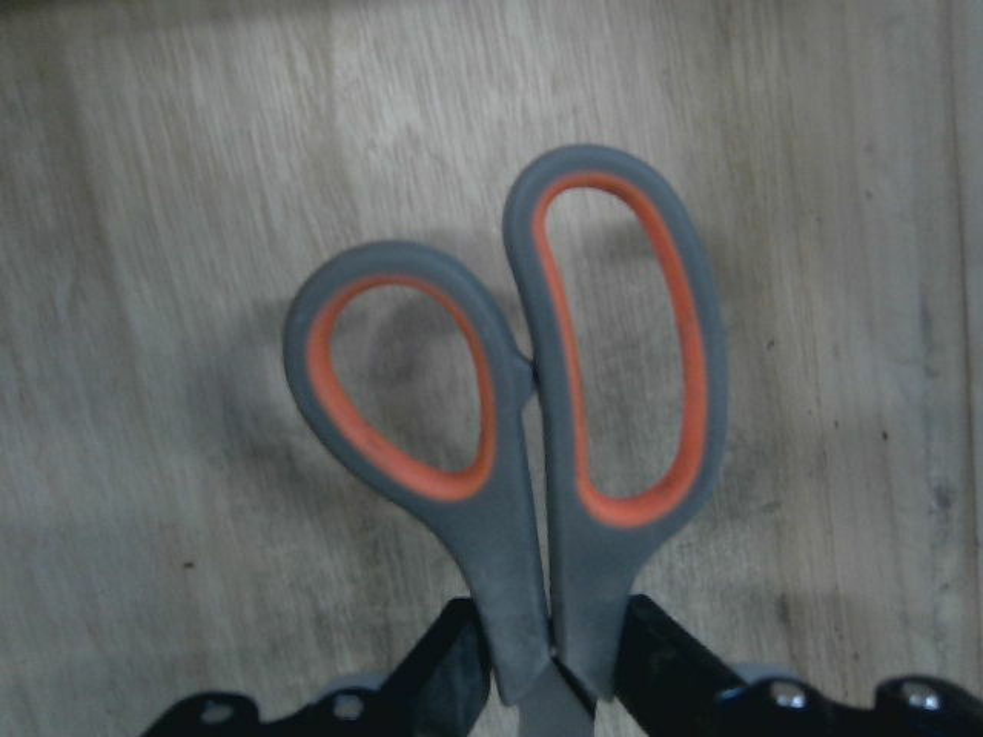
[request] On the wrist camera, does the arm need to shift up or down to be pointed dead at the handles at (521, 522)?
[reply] up
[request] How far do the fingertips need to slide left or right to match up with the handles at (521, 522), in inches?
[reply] 0.3 inches left
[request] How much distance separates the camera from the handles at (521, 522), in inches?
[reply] 5.2 inches
